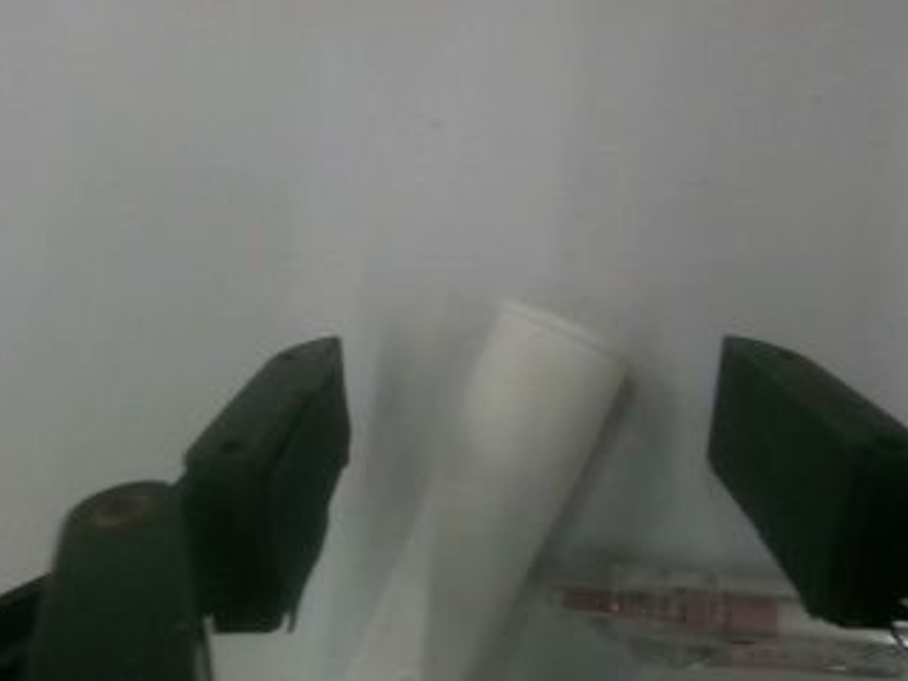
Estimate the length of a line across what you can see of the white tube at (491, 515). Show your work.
Real size ≈ 2.4 cm
Endpoints: (432, 486), (541, 540)
Size in the image = sqrt((541 - 432)^2 + (540 - 486)^2) = 122 px
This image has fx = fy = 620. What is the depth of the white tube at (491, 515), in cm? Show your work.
Distance = focal length * real size / size in the image = 620 * 2.4 / 122 = 12.2 cm
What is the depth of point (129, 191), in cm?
13.3
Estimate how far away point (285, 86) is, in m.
0.131
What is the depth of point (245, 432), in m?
0.070
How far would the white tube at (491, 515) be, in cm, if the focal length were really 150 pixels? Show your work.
Distance = focal length * real size / size in the image = 150 * 2.4 / 122 = 3.0 cm
